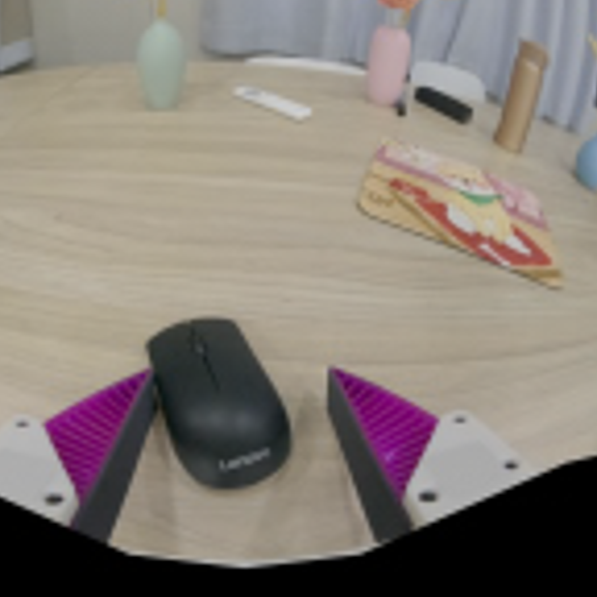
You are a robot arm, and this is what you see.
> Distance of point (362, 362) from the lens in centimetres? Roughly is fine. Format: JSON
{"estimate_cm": 23}
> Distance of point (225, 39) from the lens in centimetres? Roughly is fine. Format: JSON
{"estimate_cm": 88}
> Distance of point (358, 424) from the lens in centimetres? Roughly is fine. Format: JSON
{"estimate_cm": 12}
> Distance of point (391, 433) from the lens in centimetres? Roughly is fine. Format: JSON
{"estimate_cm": 11}
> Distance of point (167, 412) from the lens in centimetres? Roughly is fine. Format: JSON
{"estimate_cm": 16}
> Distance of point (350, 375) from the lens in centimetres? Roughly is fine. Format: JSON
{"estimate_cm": 16}
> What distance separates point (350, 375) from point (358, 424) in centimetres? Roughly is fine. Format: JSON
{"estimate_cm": 4}
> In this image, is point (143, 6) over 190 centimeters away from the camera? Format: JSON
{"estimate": false}
